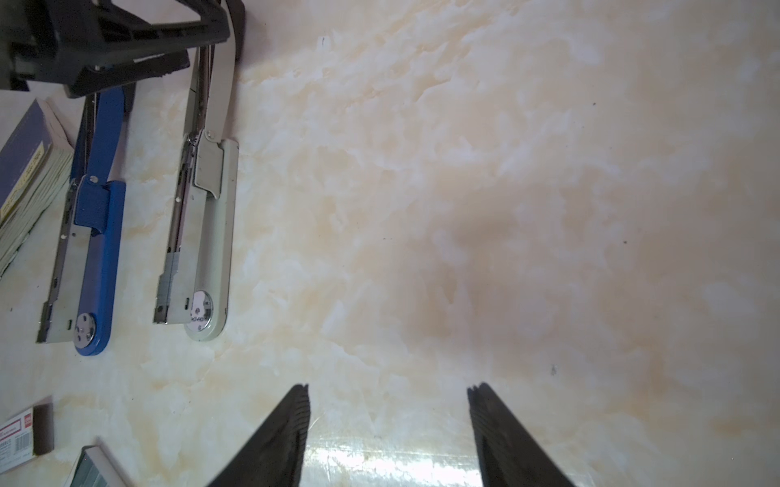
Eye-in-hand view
- If you spun the picture half a turn, which of the staples at (93, 467) or the grey stapler at (211, 210) would sit lower in the frame? Answer in JSON.
- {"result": "the grey stapler"}
- Which piece, left or right, would the grey stapler at (211, 210) land in if the picture were sliced top to bottom at a point between the grey stapler at (211, 210) and the staples at (93, 467)? Answer in JSON.
- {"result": "right"}
- Would the staples at (93, 467) have to shift right in the image to move horizontally toward the grey stapler at (211, 210)? Answer in JSON.
- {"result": "yes"}
- If this photo were turned upside down, which would then appear higher in it: the staples at (93, 467) or the grey stapler at (211, 210)? Answer in JSON.
- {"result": "the staples"}
- Is the blue stapler at (99, 236) in the direction the gripper goes when it moves left in the camera image? Answer in JSON.
- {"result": "yes"}
